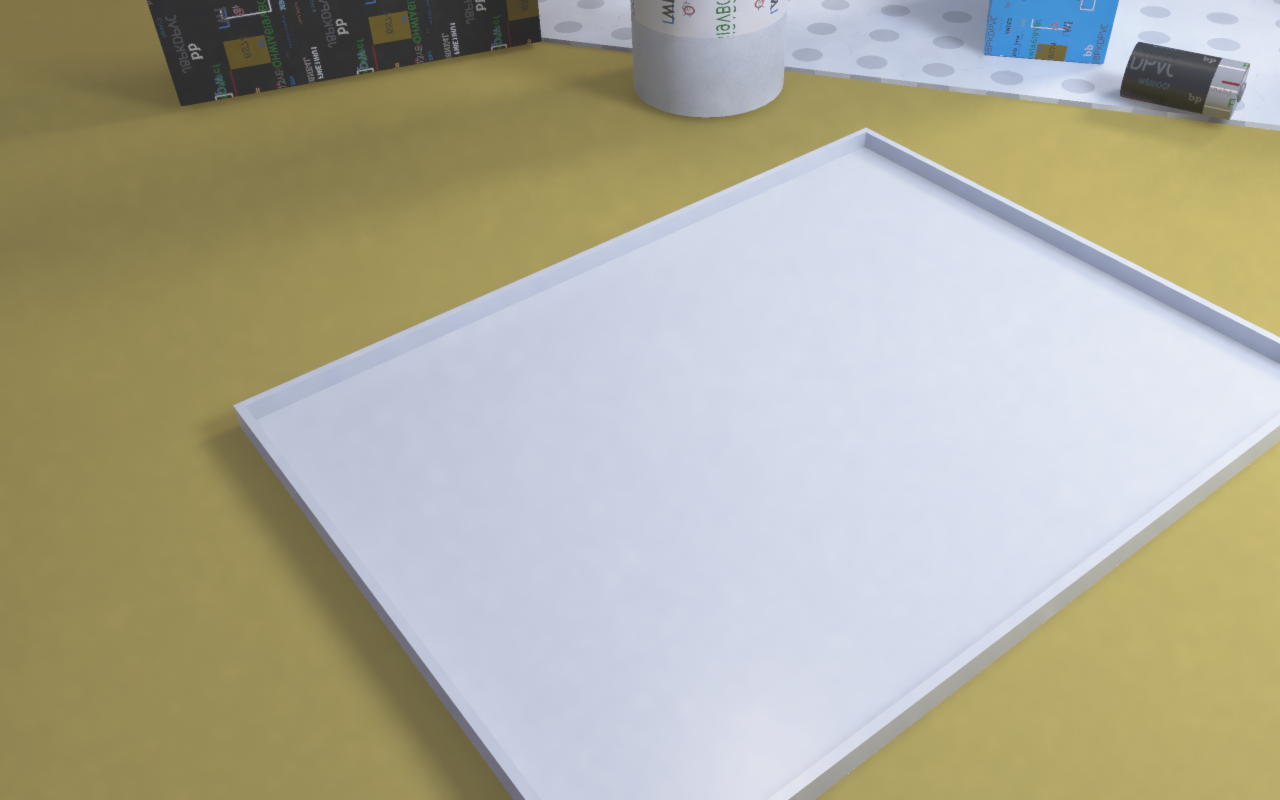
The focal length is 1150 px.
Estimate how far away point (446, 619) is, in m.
0.333
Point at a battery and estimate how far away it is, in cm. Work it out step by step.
Location: (1184, 80)
Endpoints: (1178, 108), (1190, 52)
Apparent size = √((1190 − 1178)² + (108 − 52)²) = 57 px
True size ≈ 2.5 cm
Distance = focal length × true size / apparent size = 1150 × 2.5 / 57 = 50.4 cm
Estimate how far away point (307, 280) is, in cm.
47.0
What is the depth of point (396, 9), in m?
0.591
